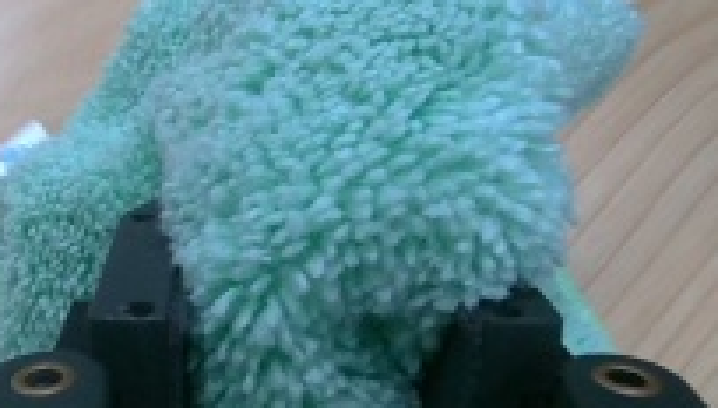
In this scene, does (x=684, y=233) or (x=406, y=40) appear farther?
(x=684, y=233)

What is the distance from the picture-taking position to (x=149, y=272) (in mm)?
85

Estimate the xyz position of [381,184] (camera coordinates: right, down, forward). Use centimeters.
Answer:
(0.2, -0.2, 8.5)

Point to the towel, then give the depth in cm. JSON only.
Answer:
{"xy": [360, 131], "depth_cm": 8.8}

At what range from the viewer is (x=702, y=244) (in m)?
0.20

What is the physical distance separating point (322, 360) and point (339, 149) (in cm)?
2.4

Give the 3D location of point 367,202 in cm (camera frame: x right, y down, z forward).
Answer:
(0.1, 0.0, 8.4)

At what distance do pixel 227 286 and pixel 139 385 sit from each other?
0.01 meters

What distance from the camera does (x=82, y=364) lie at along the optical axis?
72 mm

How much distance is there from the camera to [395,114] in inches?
3.50

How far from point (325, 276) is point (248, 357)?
0.49 inches

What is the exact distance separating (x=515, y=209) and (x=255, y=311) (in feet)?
0.10

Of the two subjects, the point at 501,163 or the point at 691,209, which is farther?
the point at 691,209

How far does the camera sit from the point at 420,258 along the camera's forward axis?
0.08 m

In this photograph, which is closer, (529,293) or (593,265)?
(529,293)

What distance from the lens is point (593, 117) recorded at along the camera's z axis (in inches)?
8.72

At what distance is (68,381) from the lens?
70 millimetres

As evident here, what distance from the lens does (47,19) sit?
8.74 inches
